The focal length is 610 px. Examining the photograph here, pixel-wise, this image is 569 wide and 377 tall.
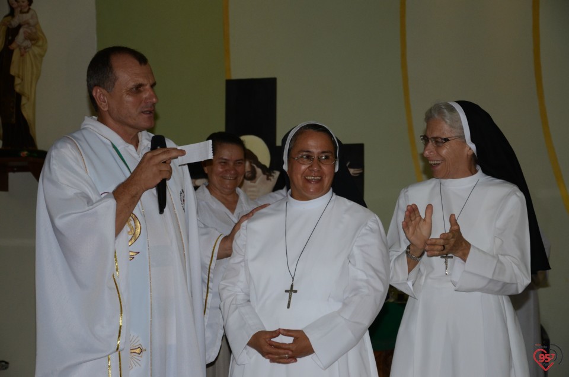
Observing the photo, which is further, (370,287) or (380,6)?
(380,6)

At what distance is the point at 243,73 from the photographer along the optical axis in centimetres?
727

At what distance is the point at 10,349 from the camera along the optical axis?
7.35 metres

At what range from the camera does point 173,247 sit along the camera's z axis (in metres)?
3.27

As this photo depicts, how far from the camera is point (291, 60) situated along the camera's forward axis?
7133 mm

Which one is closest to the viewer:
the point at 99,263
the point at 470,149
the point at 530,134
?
the point at 99,263

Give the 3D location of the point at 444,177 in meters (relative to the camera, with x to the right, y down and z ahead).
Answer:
(0.96, -0.07, 3.64)

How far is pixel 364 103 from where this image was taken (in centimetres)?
695

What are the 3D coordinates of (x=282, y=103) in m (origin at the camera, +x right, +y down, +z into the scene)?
(-0.02, -1.00, 7.15)

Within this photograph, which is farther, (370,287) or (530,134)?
(530,134)

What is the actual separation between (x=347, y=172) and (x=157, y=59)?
175 inches

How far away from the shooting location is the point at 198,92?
732 cm

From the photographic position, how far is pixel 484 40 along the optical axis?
21.7 feet

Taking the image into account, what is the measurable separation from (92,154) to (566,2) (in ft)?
18.0

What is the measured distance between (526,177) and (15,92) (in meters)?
6.06

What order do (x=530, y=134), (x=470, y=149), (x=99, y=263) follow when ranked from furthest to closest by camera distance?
1. (x=530, y=134)
2. (x=470, y=149)
3. (x=99, y=263)

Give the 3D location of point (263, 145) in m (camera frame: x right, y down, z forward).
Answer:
(-0.25, -0.50, 7.12)

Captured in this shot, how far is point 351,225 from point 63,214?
56.6 inches

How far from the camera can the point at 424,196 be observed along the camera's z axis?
3.72 metres

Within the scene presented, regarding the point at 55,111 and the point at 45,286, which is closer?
the point at 45,286

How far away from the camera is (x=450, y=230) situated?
10.4 ft

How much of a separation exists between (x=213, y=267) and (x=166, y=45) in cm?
430

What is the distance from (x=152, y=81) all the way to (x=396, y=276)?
1764mm
